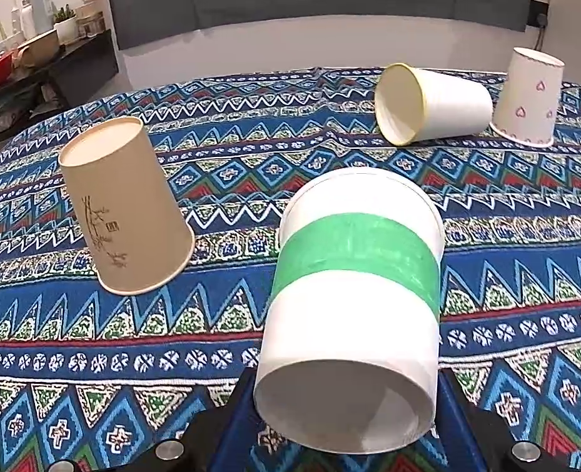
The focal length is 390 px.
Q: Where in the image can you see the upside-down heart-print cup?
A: 528,99
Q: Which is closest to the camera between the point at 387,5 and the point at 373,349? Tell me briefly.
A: Looks like the point at 373,349.
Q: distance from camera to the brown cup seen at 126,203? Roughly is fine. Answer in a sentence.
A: The depth is 7 inches.
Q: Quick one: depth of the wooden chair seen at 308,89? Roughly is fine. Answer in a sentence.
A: I'd need a view that shows the wooden chair, and this one doesn't.
